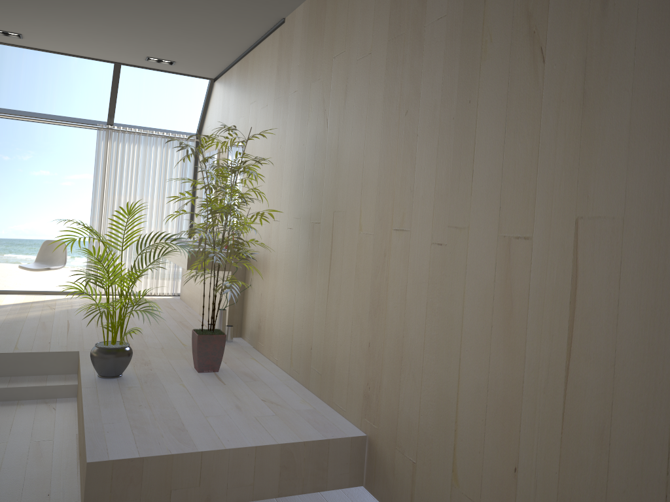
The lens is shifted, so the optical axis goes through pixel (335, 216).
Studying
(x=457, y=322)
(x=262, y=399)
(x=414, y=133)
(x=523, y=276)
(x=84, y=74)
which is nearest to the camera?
(x=523, y=276)

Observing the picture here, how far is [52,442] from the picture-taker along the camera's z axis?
10.8ft

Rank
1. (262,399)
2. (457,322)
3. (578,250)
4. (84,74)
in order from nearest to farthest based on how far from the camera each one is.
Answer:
(578,250) < (457,322) < (262,399) < (84,74)

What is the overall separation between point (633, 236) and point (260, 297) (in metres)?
3.54

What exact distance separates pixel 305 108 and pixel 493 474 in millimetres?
2810

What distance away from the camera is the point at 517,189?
7.05 feet

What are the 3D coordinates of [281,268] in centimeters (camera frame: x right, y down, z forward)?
(-41, 40, 441)

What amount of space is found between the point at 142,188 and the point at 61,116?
4.15ft

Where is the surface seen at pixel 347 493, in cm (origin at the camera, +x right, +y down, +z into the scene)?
(6, 140, 293)

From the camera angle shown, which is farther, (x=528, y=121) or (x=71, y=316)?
(x=71, y=316)

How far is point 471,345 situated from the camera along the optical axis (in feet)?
7.62

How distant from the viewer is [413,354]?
8.85ft

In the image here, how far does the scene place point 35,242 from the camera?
16025 millimetres

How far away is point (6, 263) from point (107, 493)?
15410 mm

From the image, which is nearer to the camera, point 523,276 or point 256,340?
point 523,276

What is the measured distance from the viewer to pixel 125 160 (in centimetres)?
721

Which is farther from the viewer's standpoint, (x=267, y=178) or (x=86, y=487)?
(x=267, y=178)

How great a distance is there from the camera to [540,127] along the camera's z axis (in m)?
2.06

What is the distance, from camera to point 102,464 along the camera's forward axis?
2489mm

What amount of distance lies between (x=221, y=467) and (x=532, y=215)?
182cm

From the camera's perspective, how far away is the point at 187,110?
17.3 m

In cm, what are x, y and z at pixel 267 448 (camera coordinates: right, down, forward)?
(-33, 112, 280)

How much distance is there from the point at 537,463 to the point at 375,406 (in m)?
1.13
